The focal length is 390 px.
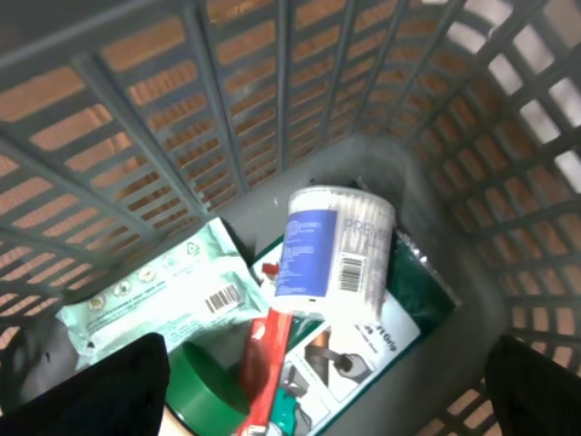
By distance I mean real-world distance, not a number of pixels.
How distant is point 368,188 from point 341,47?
0.532 feet

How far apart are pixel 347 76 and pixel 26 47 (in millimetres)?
169

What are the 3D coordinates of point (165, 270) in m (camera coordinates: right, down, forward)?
(-0.092, 0.039, 0.300)

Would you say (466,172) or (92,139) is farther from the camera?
(466,172)

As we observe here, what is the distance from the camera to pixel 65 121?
0.457 feet

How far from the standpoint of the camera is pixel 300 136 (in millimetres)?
278

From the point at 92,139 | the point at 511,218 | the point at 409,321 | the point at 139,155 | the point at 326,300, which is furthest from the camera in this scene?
the point at 409,321

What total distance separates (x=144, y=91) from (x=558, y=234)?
0.830 feet

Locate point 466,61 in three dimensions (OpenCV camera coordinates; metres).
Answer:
(0.108, -0.096, 0.232)

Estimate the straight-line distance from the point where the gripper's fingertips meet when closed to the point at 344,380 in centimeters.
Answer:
23.4

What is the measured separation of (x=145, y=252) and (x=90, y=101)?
0.176 m

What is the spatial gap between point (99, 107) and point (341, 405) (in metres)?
0.267

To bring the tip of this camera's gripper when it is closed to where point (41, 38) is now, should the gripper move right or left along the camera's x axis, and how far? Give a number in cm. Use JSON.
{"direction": "left", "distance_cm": 7.2}

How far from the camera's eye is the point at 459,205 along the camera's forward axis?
31.8 centimetres

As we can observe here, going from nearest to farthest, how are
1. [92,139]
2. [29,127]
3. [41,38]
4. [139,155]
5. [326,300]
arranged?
1. [41,38]
2. [29,127]
3. [92,139]
4. [139,155]
5. [326,300]

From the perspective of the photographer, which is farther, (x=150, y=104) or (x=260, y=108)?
(x=260, y=108)

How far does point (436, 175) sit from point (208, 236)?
194 millimetres

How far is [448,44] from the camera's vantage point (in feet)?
0.753

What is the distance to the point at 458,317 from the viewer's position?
32.4 cm

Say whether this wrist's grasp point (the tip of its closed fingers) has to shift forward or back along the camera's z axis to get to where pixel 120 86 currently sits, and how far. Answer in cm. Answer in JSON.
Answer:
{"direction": "forward", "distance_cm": 4.4}

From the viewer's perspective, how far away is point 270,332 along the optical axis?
0.301m

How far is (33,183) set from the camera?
0.160m

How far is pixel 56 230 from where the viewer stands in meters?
0.203

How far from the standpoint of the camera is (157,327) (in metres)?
0.288

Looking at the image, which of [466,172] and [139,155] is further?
[466,172]

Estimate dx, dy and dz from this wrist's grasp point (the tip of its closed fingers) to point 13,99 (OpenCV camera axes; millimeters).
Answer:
(-87, -68, 25)

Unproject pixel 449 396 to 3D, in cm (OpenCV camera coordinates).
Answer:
(12.9, 14.5, 30.8)
